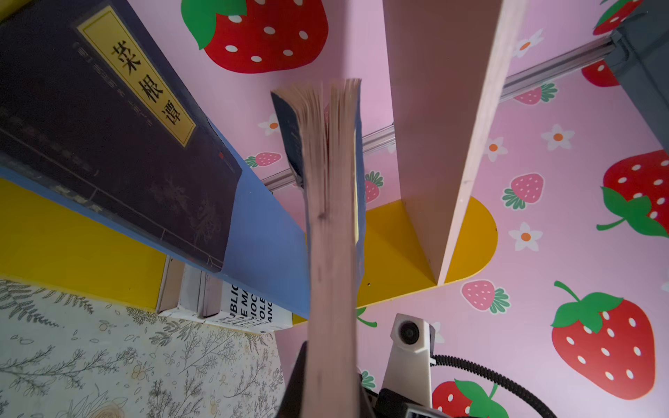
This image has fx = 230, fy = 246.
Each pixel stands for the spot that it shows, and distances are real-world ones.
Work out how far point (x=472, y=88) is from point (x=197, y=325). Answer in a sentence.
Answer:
The estimated distance from point (x=197, y=325) to point (x=472, y=88) is 45.1cm.
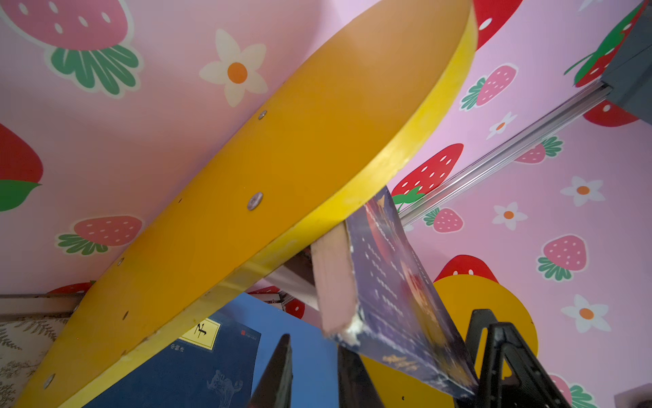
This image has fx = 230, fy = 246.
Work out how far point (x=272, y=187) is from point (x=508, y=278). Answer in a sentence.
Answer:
The estimated distance from point (x=508, y=278) to point (x=272, y=187) is 61.6cm.
